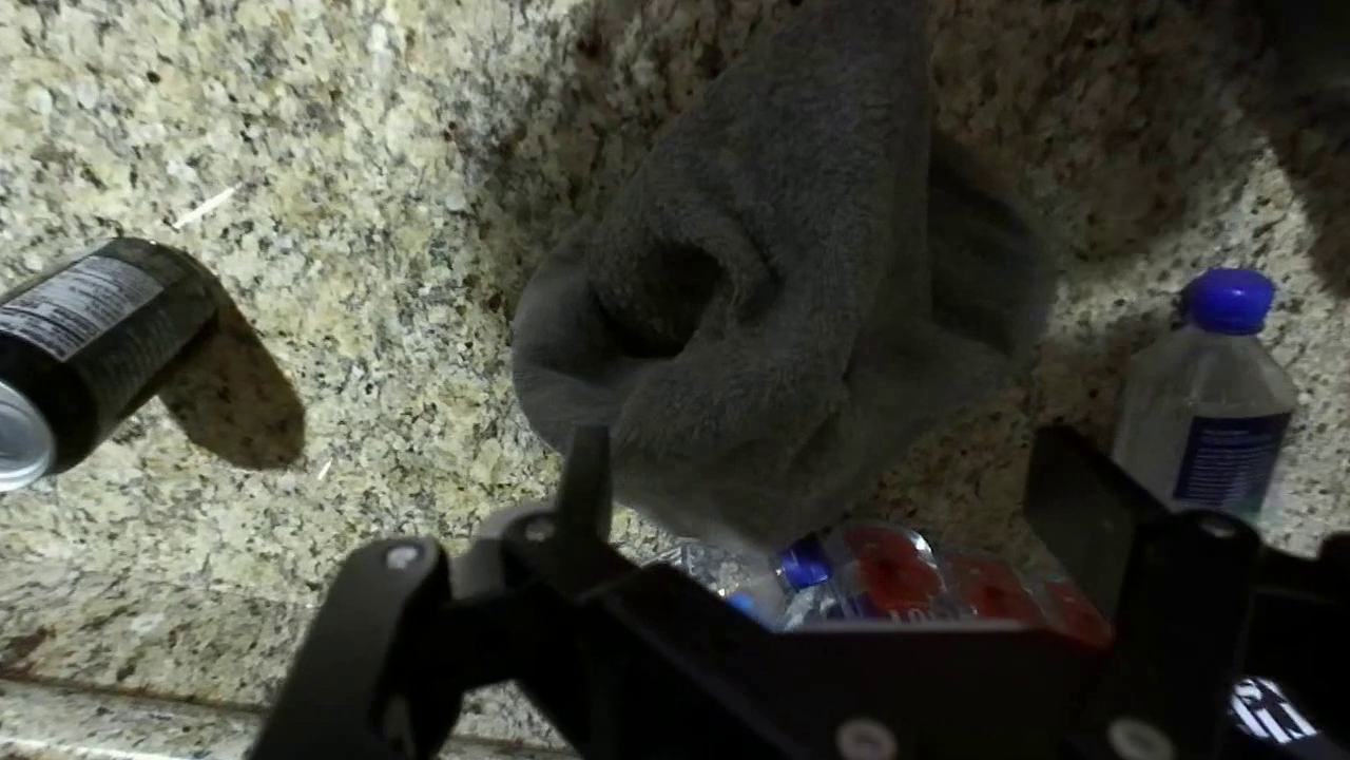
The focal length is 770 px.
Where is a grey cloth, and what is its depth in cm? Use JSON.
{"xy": [780, 212], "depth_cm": 28.2}
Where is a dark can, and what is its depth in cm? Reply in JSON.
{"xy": [95, 358], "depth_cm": 29.6}
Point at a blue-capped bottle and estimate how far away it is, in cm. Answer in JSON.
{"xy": [1209, 421], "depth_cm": 37.4}
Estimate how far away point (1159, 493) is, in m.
0.40
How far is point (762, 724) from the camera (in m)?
0.07
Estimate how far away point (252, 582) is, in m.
0.47
